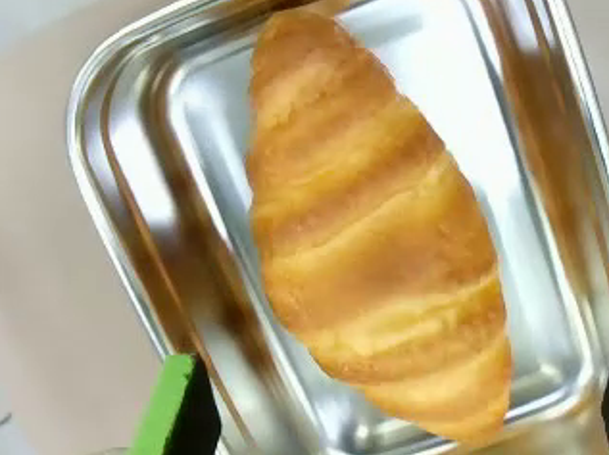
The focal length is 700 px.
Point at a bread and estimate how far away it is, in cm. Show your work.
Pixel: (375, 225)
Endpoints: (259, 258), (477, 203)
Size in pixels = sqrt((477 - 259)^2 + (258 - 203)^2) = 225 px
Real size ≈ 6.2 cm
Depth = focal length * real size / size in pixels = 700 * 6.2 / 225 = 19.3 cm
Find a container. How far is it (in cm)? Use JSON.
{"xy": [137, 77], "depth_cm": 18.8}
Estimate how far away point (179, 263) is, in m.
0.202
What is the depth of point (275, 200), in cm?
18.7
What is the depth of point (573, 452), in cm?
22.1
